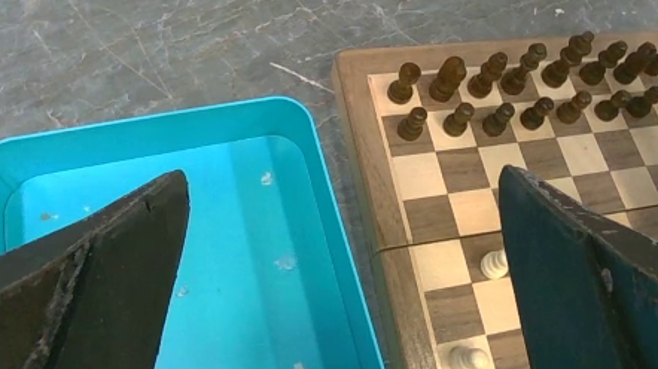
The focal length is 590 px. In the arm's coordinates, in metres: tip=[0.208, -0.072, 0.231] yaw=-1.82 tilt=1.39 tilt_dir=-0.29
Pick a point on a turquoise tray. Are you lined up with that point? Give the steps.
Turquoise tray: at (270, 368)
Spot straight below the gripper: (282, 327)
Error right in the picture ≈ -0.006 m
Error up in the picture ≈ -0.022 m
Picture right, in the arm's axes = (cos(yaw), sin(yaw)) = (cos(-1.82), sin(-1.82)) = (-0.247, -0.969)
Picture up, in the arm's axes = (-sin(yaw), cos(yaw)) = (0.969, -0.247)
Move = error right * picture right + error up * picture up = -0.006 * (-0.247, -0.969) + (-0.022) * (0.969, -0.247) = (-0.020, 0.011) m
Target = tip + move = (0.208, -0.072) + (-0.020, 0.011) = (0.188, -0.061) m
Distance to move = sqrt((-0.020)^2 + 0.011^2) = 0.023 m
Lined up (within 0.02 m)? 0.023 >= 0.02, so no
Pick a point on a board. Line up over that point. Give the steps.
Board: at (649, 173)
Spot straight below the gripper: (282, 327)
Error right in the picture ≈ 0.251 m
Error up in the picture ≈ 0.103 m
Picture right, in the arm's axes = (cos(yaw), sin(yaw)) = (cos(-1.82), sin(-1.82)) = (-0.247, -0.969)
Picture up, in the arm's axes = (-sin(yaw), cos(yaw)) = (0.969, -0.247)
Move = error right * picture right + error up * picture up = 0.251 * (-0.247, -0.969) + 0.103 * (0.969, -0.247) = (0.038, -0.269) m
Target = tip + move = (0.208, -0.072) + (0.038, -0.269) = (0.246, -0.341) m
Distance to move = sqrt(0.038^2 + (-0.269)^2) = 0.272 m
Lined up before the move (within 0.02 m)? 0.272 >= 0.02, so no
